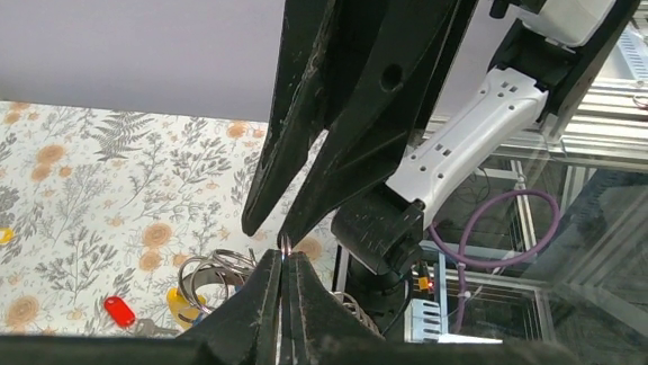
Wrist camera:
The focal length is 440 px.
[request] fingertips to the metal key at column 144, row 327, forward component along the gripper's axis only? Tell me briefly.
[reply] 13.6 centimeters forward.
[request] fingertips to the red tag at column 122, row 313, forward component along the gripper's axis only? Tell me briefly.
[reply] 15.1 centimeters forward.
[request] lateral offset of the metal key at column 144, row 327 from the gripper fingers? Tell me briefly.
[reply] Should be 16.6 centimeters left.
